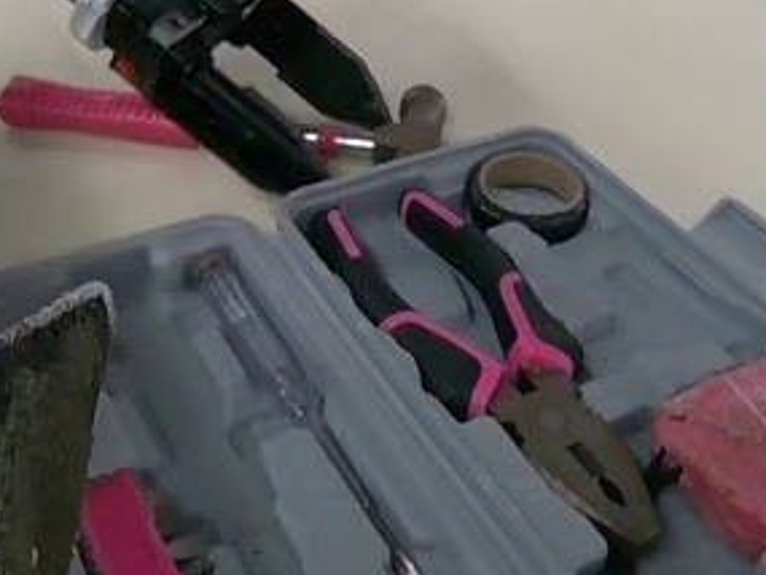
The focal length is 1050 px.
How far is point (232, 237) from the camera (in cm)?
33.5
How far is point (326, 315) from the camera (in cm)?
31.1
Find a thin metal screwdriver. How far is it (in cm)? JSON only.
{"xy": [267, 358], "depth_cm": 30.3}
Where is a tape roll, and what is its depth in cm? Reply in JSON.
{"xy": [517, 170], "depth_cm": 36.9}
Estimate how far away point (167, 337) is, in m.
0.314
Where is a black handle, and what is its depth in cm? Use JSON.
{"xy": [541, 345], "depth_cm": 29.8}
